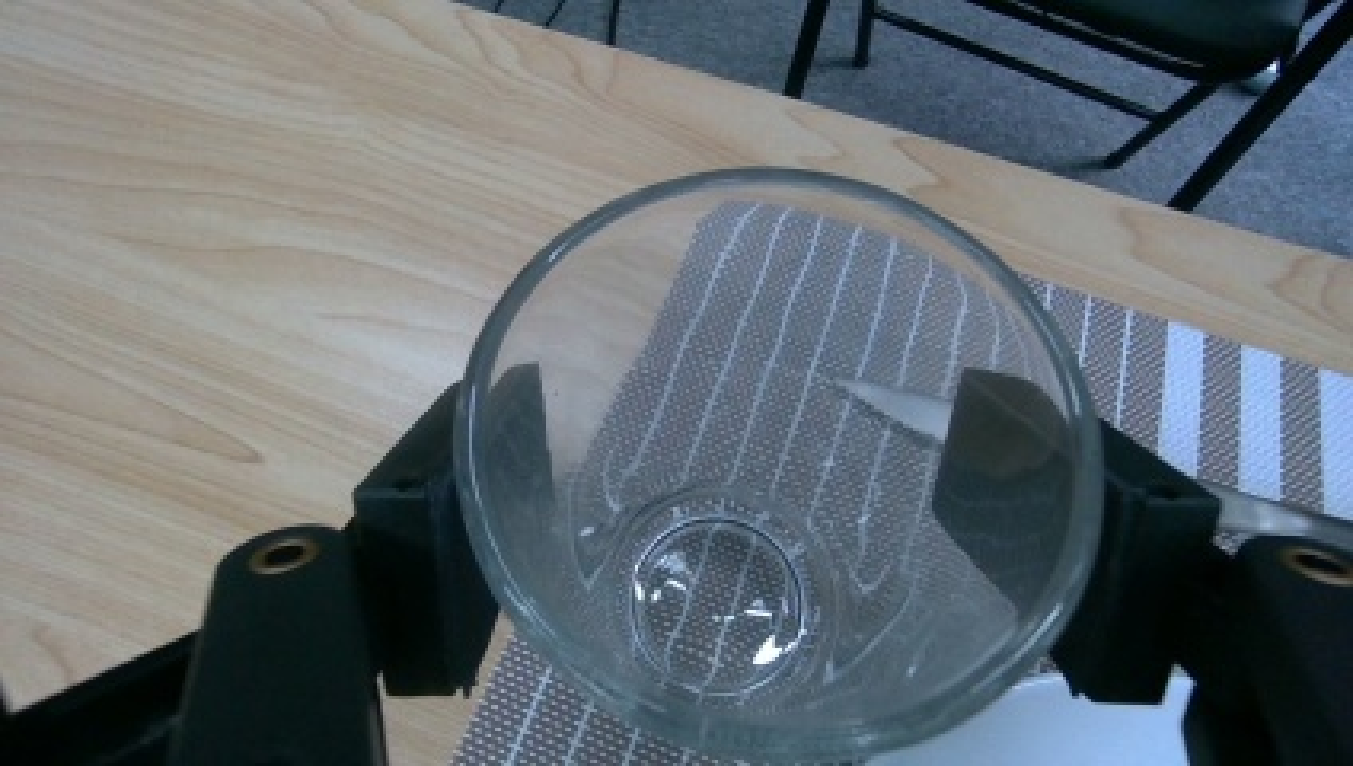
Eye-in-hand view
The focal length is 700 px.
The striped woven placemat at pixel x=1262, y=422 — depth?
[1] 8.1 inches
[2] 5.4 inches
[1]
